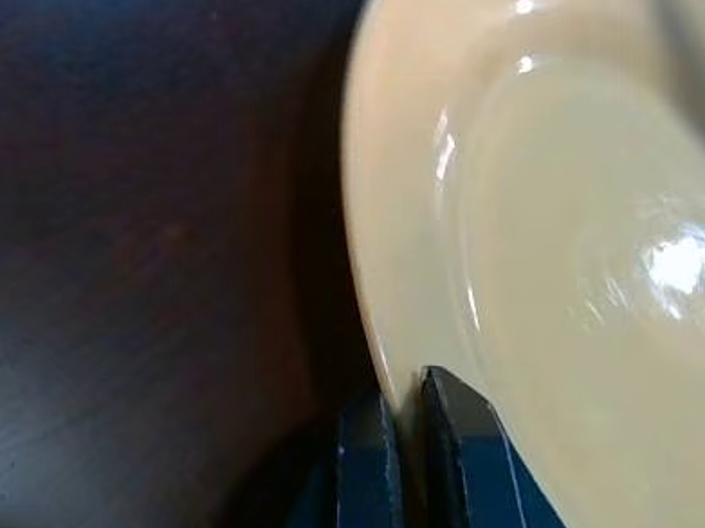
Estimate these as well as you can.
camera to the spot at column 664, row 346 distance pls 160 millimeters, roughly.
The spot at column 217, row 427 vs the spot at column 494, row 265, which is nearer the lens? The spot at column 217, row 427 is the nearer one.
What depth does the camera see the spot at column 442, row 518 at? Roughly 80 millimeters.
